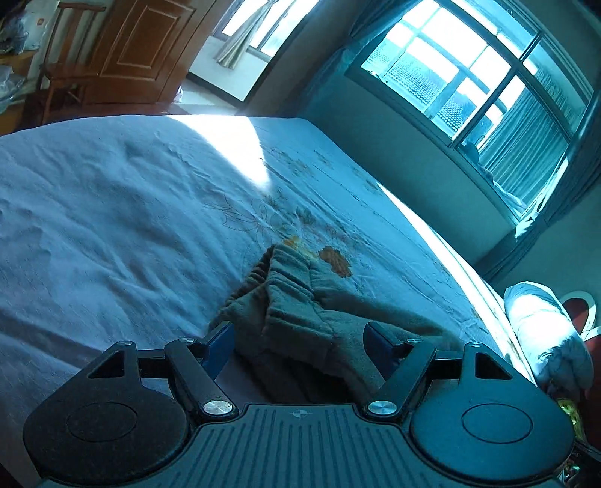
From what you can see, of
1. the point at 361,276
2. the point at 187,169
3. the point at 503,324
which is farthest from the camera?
the point at 503,324

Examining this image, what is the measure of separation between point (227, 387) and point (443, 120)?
1982mm

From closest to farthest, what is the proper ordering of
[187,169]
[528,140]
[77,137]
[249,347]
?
1. [249,347]
2. [77,137]
3. [187,169]
4. [528,140]

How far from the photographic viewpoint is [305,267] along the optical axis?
26.0cm

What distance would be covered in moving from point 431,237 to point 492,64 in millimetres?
1578

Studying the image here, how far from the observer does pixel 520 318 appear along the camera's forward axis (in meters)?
0.954

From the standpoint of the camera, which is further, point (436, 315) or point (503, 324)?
point (503, 324)

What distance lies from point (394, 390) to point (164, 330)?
6.29 inches

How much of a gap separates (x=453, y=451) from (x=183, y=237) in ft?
0.845

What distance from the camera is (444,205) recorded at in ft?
5.252

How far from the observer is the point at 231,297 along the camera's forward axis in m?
0.238

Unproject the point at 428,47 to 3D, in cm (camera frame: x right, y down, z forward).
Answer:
(87.9, -146.4, 136.3)

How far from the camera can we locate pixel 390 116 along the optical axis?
4.785 ft

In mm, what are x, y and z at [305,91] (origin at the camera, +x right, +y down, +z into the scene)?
(30, -943, 1369)

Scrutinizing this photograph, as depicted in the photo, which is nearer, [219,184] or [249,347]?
[249,347]

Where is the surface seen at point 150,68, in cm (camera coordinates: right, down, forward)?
(-103.3, -132.2, 138.4)

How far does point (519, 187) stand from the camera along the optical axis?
6.804ft

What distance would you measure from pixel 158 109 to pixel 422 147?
6.142ft

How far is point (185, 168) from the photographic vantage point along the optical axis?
33.4cm

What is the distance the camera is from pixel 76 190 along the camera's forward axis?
193 millimetres

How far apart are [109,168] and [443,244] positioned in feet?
3.955

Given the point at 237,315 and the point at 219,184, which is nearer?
the point at 237,315

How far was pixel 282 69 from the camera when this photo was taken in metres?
1.453
